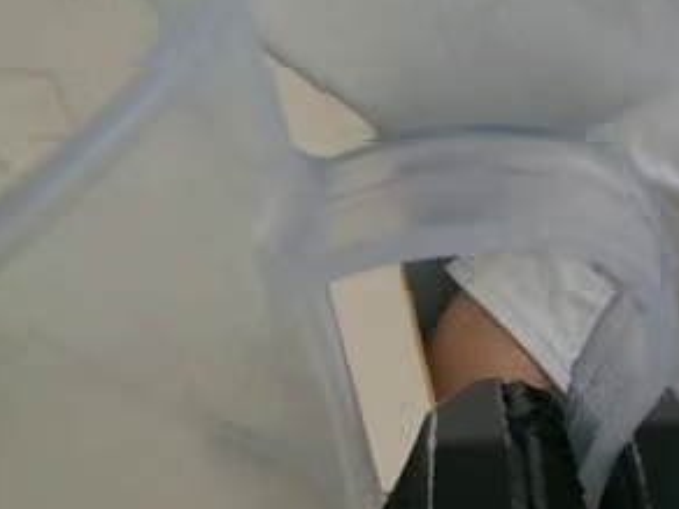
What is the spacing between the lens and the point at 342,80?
0.73 meters

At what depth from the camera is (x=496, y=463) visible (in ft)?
0.22

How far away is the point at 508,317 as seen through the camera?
59.7cm

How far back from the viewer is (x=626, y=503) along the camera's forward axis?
0.211 ft

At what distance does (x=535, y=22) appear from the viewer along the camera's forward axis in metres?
0.71

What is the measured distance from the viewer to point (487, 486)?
0.216 ft
